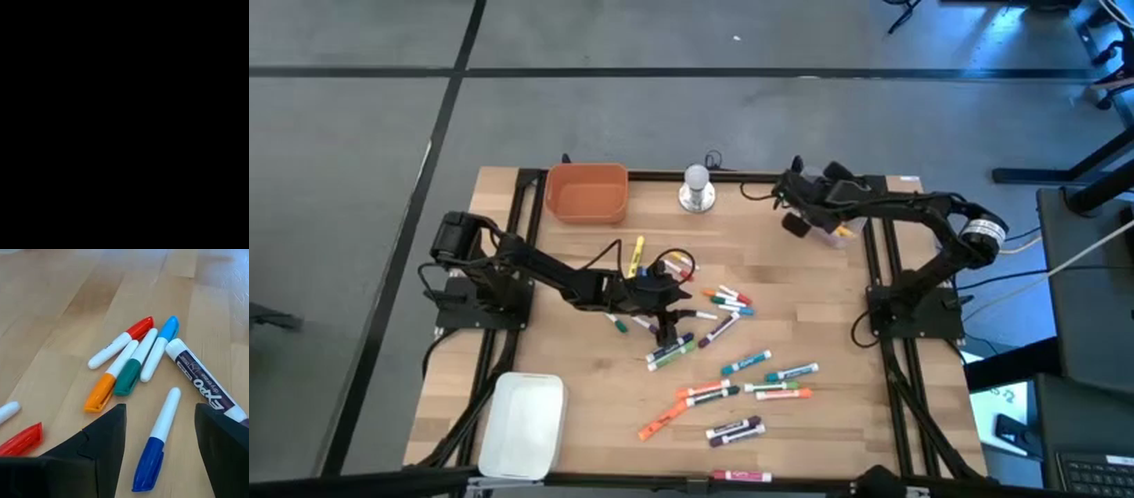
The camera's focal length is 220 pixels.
### The blue-capped marker at 155,431: nearer than 90 millimeters to the end effector's fingertips? True or false?
true

